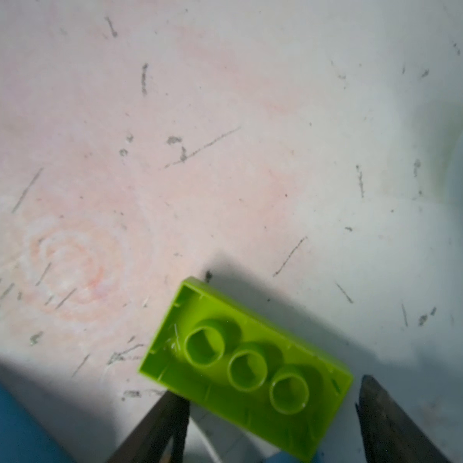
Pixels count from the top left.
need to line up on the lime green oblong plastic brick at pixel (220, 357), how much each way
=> left by 1.4 centimetres; up by 1.8 centimetres
